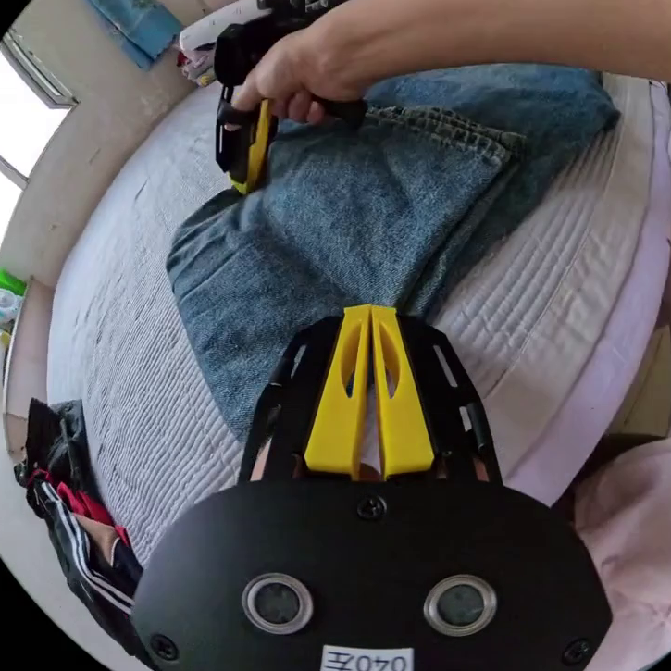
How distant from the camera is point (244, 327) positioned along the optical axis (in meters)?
0.193

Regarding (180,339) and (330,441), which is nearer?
(330,441)

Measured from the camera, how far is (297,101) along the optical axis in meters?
0.164

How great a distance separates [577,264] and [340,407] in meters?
0.180

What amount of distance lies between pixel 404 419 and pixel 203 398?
8.44 inches

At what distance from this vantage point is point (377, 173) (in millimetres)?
173

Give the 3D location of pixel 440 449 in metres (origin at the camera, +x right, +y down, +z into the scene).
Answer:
(0.028, 0.032, 0.065)

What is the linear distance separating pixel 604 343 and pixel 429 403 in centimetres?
14.7

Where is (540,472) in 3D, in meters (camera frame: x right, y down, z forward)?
(0.120, 0.089, 0.116)

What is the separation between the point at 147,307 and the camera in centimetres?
34.2

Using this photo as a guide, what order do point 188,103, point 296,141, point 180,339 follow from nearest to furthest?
point 296,141 < point 180,339 < point 188,103

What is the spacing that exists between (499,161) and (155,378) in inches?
16.17

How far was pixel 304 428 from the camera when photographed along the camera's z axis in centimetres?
7.5

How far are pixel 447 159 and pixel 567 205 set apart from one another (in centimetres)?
10.1

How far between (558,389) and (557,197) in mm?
143

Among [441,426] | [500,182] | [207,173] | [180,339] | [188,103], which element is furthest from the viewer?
[188,103]

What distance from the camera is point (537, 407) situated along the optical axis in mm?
123

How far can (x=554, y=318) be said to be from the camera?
126 mm

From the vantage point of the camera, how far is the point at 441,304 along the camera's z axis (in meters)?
0.157

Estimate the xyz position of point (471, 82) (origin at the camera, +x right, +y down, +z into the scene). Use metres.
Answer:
(0.137, -0.270, 0.167)

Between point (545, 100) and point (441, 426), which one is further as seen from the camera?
point (545, 100)

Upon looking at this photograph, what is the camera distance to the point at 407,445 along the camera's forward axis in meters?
0.068

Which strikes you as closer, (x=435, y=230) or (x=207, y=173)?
(x=435, y=230)
